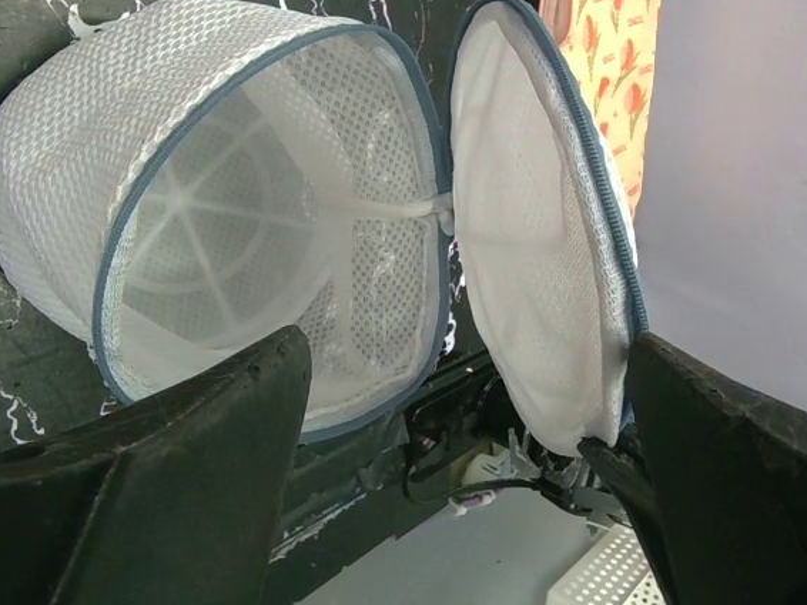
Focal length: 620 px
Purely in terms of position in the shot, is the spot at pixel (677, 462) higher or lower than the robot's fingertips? lower
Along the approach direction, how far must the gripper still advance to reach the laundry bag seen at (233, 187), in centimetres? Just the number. 14.6
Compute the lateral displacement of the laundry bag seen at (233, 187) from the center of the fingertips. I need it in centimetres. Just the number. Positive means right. -12.0
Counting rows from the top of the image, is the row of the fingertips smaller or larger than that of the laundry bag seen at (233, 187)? larger
